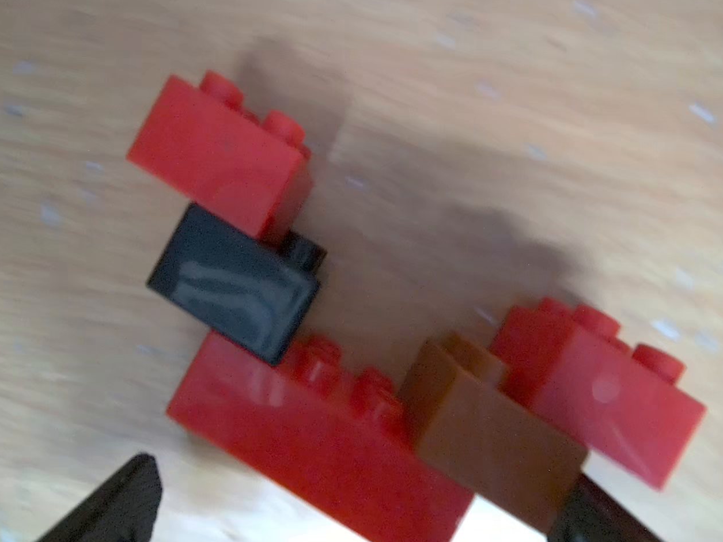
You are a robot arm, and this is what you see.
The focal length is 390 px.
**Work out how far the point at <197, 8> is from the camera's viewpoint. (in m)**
0.102 m

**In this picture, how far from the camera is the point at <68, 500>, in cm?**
10.8 cm

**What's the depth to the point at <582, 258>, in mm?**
113 mm

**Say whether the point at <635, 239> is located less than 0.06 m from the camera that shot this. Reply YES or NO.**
NO

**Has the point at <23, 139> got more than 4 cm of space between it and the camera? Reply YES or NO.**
YES

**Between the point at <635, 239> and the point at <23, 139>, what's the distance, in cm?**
17.4 cm

